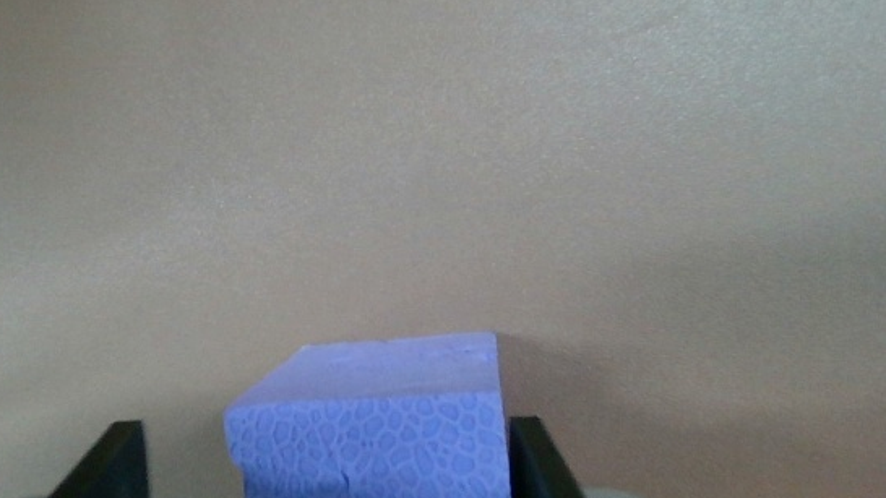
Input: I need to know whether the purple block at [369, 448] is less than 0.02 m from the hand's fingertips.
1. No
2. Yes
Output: 1
